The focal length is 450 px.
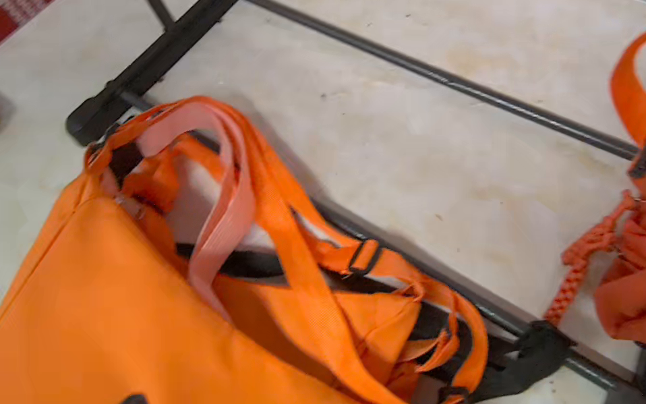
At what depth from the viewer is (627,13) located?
0.469 metres

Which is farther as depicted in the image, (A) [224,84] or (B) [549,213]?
(A) [224,84]

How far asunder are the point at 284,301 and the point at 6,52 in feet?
1.740

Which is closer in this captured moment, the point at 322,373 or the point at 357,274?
the point at 322,373

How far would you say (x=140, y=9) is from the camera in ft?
2.028

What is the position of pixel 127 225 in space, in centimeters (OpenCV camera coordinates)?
(-13.8, 1.4, 34.4)

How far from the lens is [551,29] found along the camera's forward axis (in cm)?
47.9

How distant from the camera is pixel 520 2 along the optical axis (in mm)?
505

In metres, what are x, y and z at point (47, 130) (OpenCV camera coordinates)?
(-0.311, -0.078, 0.546)

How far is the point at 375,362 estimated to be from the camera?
32.3 centimetres

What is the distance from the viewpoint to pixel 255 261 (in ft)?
1.346

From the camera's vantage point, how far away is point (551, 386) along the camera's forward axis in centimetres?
33.1

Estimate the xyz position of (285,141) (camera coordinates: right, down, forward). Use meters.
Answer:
(-0.037, -0.060, 0.477)

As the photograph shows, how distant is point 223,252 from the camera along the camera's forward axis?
396mm

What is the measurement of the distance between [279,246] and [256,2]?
324 millimetres

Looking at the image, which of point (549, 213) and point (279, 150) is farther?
point (279, 150)

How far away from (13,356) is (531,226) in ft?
1.263

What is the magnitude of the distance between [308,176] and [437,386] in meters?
0.215

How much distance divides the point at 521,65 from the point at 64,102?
1.737 feet

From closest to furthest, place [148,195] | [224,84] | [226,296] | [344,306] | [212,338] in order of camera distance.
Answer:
[212,338]
[344,306]
[226,296]
[148,195]
[224,84]

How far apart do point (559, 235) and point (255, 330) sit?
26.4 cm

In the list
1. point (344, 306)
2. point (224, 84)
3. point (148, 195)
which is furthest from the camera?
point (224, 84)

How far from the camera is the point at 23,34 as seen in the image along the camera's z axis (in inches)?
24.92
